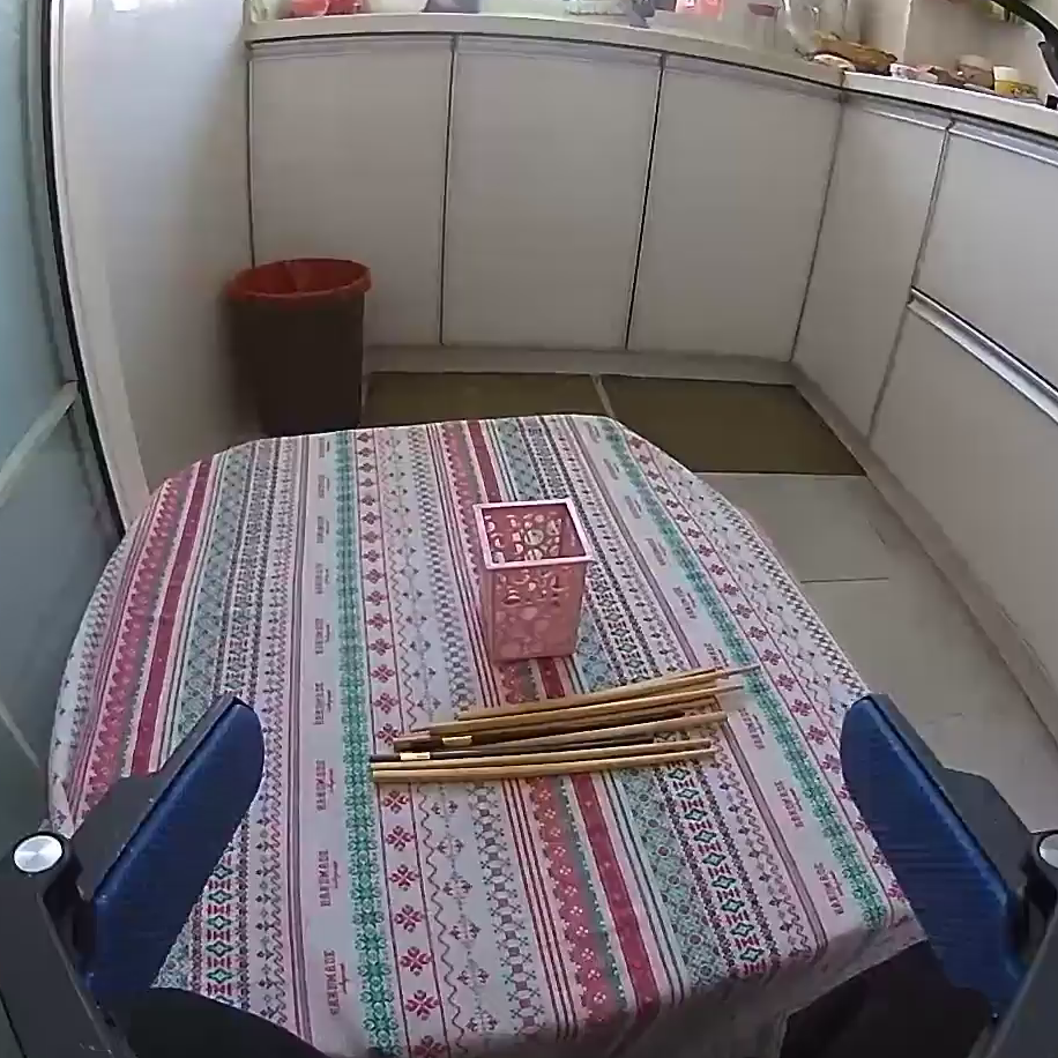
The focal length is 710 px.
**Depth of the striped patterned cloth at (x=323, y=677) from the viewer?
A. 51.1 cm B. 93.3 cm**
A

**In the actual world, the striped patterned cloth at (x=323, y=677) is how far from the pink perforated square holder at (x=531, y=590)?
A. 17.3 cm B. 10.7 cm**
A

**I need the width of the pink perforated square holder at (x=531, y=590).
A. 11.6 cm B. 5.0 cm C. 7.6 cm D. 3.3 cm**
C

